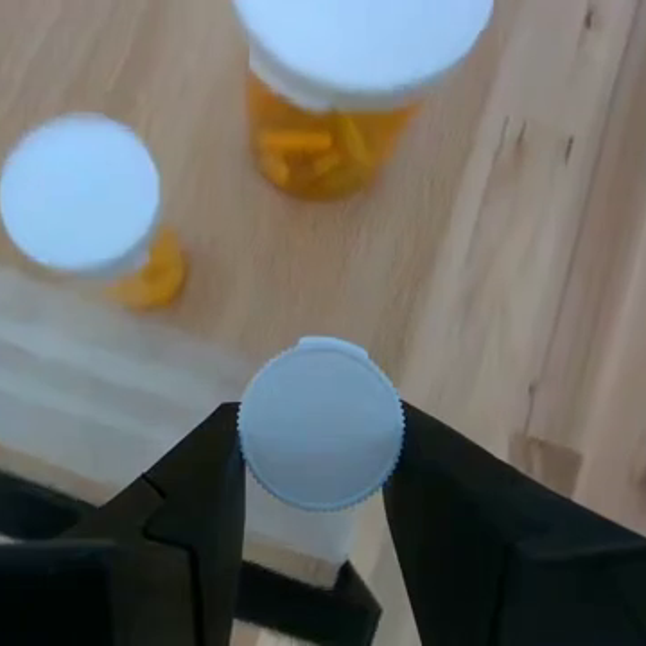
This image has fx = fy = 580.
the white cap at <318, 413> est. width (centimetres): 2.6
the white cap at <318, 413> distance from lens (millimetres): 93
